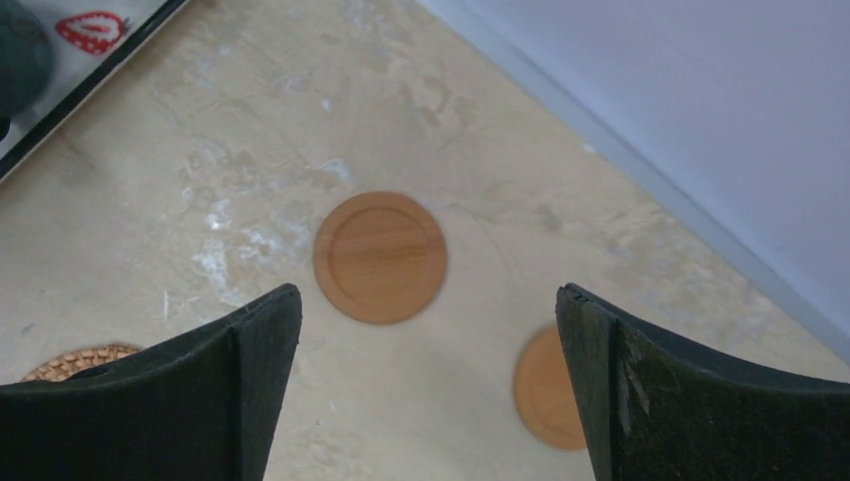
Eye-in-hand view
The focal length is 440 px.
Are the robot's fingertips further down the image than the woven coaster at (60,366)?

no

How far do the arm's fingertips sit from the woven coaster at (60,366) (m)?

0.250m

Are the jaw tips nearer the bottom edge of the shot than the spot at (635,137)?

yes

